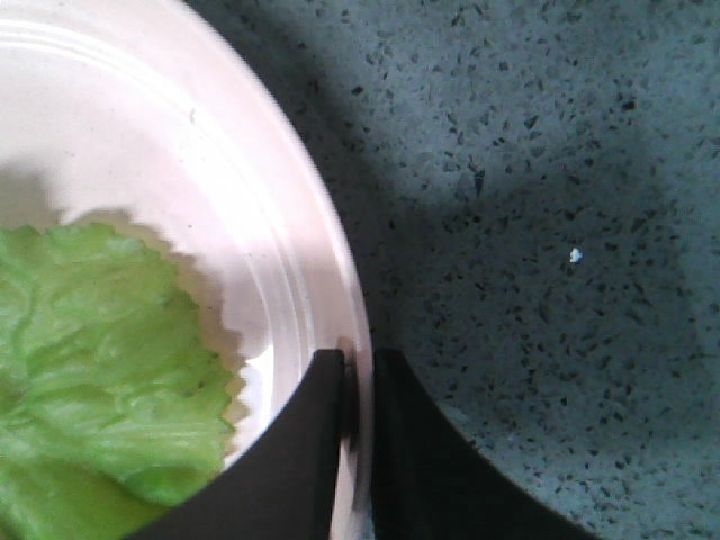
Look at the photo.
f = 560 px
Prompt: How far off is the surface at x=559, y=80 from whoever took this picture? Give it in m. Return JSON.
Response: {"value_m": 0.125}

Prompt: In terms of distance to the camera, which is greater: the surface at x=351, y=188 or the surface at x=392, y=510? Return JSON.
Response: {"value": "surface at x=351, y=188"}

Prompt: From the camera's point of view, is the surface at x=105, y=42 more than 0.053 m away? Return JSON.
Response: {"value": true}

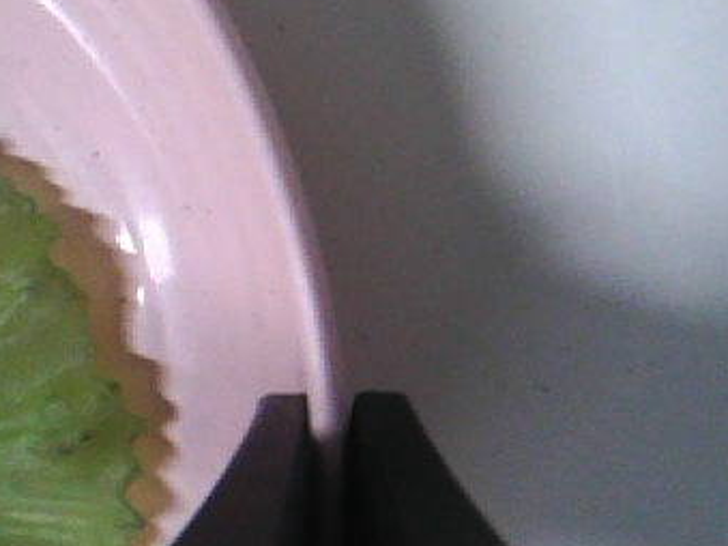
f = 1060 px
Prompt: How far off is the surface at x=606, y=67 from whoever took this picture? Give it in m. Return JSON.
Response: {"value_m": 0.144}

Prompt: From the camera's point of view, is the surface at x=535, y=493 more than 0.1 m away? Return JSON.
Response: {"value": true}

